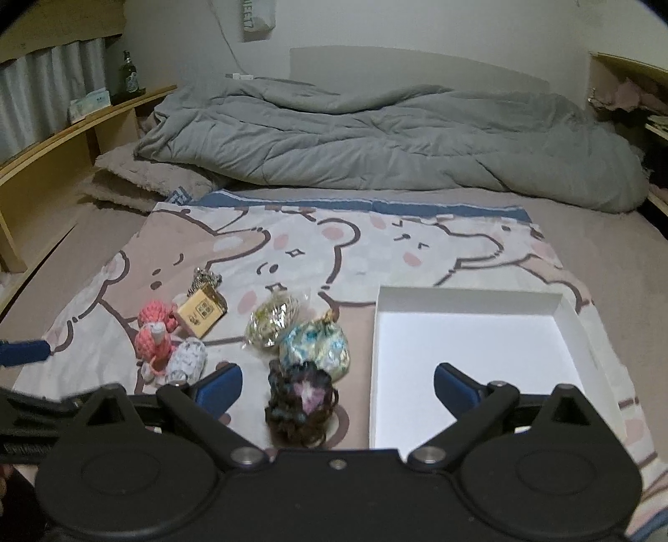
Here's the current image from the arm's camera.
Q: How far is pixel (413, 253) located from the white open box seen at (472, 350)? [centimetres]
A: 24.1 centimeters
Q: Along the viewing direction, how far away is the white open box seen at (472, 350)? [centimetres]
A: 40.0 centimeters
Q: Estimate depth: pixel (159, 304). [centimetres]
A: 42.0 centimeters
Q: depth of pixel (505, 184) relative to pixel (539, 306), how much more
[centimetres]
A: 37.5 centimeters
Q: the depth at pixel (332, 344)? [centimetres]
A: 38.7 centimeters
